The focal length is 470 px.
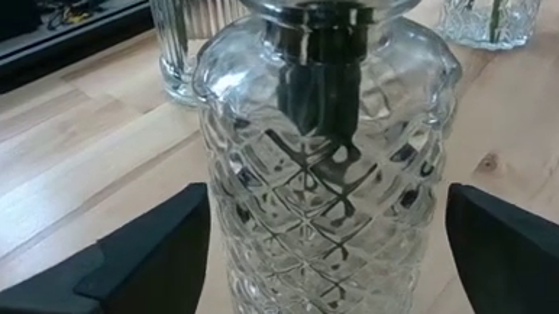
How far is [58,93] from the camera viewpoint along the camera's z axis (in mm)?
310

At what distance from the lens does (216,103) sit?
0.283ft

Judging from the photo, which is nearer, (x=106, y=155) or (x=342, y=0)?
(x=342, y=0)

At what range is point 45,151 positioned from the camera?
0.264 meters

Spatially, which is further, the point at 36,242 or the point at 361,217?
the point at 36,242

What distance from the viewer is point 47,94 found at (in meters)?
0.311

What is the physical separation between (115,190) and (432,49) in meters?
0.190

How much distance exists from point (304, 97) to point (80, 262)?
4.3 centimetres

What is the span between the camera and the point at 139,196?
0.764 ft

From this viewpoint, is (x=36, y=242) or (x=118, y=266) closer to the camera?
(x=118, y=266)

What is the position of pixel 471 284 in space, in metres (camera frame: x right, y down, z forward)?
(0.039, 0.026, 0.096)

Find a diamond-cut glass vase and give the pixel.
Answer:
[326, 190]

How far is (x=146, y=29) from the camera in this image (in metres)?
0.378

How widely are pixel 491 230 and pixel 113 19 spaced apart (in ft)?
1.111

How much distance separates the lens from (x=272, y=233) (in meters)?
0.097

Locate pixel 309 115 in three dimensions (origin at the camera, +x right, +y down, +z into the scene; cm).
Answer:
(0.5, -0.7, 8.1)

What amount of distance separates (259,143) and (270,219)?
1.8 centimetres

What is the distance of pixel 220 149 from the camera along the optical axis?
91 mm
